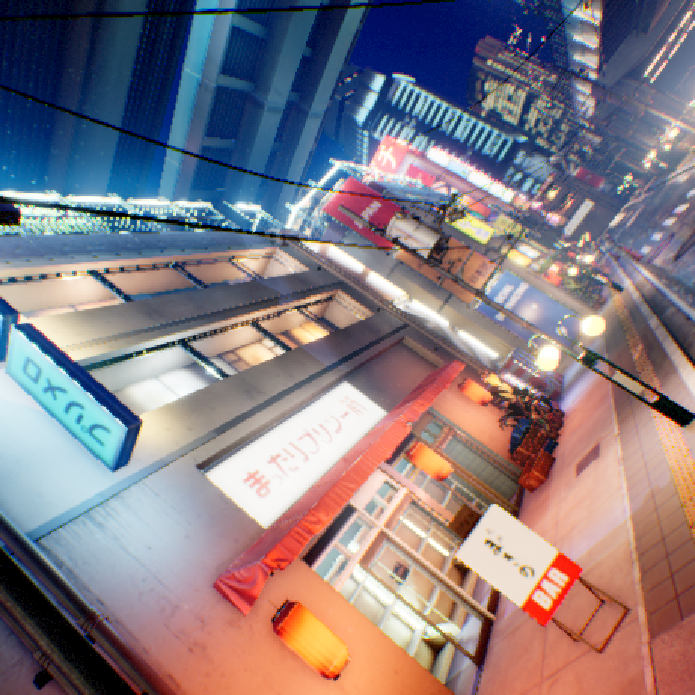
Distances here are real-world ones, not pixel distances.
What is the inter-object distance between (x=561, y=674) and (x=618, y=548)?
6.01ft

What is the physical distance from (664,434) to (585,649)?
12.2 feet

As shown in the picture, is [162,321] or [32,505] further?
[162,321]

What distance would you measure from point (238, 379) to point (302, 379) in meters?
1.81

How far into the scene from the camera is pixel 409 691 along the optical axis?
6095 millimetres

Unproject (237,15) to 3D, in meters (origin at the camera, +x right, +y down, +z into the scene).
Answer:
(-6.34, -18.26, 28.38)

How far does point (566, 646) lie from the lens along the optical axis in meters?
5.73

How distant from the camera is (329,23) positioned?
34.9 m

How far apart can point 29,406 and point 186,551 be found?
3351mm

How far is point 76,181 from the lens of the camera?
2452cm

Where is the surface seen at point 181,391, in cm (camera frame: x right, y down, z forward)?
(-382, 103, 1062)

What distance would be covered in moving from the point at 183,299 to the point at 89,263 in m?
2.31

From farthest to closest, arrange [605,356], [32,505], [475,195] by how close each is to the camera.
[475,195] → [605,356] → [32,505]

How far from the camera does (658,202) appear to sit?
3718 centimetres

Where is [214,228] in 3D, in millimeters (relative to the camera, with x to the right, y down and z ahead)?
(-1244, -1073, 4467)

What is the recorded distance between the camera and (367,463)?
8.25 meters

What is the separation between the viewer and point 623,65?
4362 centimetres

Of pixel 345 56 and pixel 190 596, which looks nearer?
pixel 190 596

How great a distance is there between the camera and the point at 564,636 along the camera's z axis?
232 inches

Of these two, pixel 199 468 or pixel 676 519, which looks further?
pixel 199 468

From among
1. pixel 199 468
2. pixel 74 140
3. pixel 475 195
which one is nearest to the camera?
pixel 199 468

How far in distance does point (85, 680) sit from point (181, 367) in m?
9.38

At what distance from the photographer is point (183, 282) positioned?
48.8 ft
